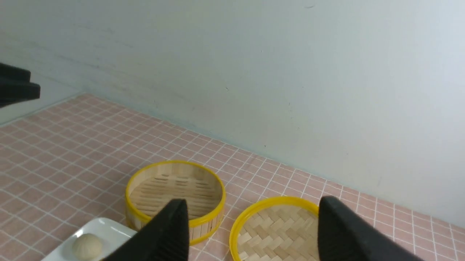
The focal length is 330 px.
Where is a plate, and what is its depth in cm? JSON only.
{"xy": [112, 232], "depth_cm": 69.2}
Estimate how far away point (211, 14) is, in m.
0.912
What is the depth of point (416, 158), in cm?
84.2
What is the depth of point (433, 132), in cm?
79.8
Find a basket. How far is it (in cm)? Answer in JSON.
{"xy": [168, 180], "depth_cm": 84.2}
